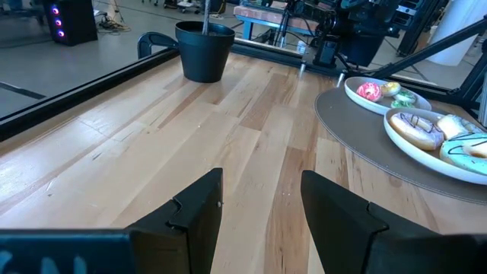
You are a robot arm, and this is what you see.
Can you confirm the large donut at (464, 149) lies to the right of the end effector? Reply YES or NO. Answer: YES
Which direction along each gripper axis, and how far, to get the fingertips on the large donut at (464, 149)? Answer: right: 12.2 in, down: 3.2 in and forward: 9.2 in
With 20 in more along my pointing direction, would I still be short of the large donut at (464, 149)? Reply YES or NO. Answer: NO
